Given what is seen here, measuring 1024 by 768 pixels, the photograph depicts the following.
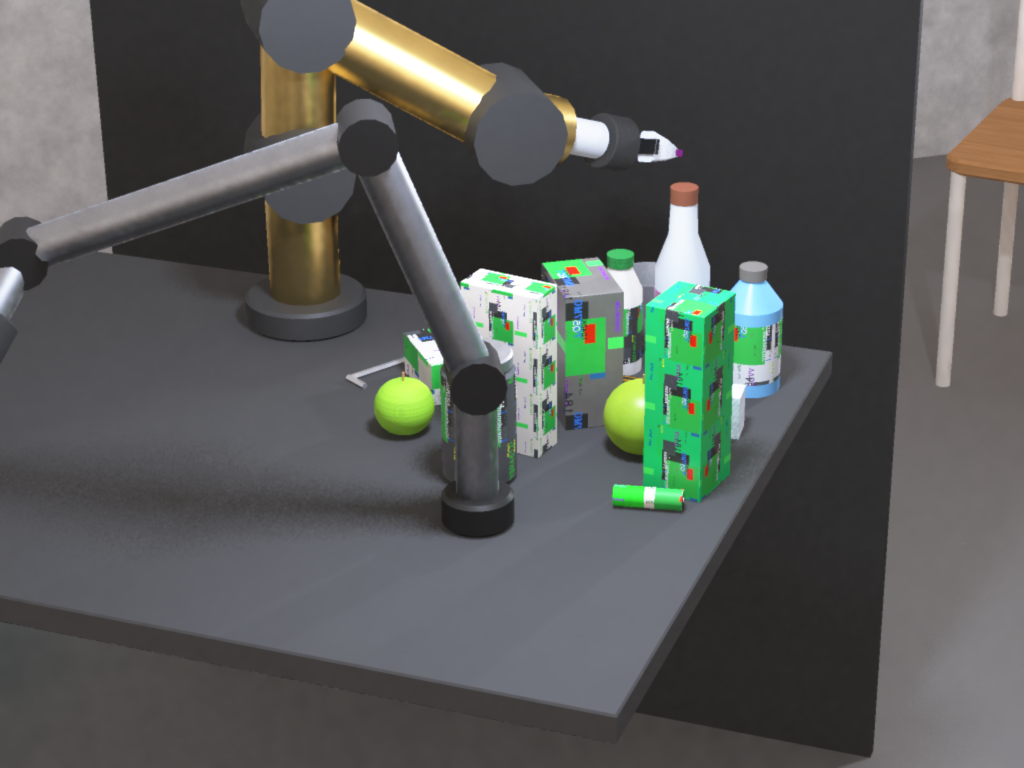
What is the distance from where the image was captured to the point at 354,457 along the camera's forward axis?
2.404 meters

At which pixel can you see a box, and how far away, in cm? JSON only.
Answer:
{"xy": [586, 339], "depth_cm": 241.7}

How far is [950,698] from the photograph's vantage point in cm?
340.6

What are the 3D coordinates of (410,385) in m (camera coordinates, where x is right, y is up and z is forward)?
(-0.107, -0.002, 2.427)

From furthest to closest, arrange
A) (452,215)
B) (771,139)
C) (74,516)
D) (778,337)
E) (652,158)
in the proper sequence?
(452,215)
(771,139)
(652,158)
(778,337)
(74,516)

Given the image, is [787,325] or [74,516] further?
[787,325]

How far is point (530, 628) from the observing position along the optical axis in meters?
2.088

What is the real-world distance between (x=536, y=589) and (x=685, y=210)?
1.700 ft

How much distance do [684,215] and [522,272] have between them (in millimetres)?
704

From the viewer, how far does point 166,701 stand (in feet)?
11.225

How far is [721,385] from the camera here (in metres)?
2.290

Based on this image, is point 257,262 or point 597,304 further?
point 257,262

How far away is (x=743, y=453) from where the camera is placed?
240.3 centimetres

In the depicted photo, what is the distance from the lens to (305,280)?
267.1 cm

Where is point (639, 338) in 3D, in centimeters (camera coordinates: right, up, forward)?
(14.3, 5.1, 257.3)

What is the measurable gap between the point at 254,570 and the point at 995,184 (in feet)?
11.662

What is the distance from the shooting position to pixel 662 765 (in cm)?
325.7

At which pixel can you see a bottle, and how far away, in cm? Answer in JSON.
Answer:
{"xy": [757, 332], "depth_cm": 249.1}

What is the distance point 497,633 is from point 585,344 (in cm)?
44.1
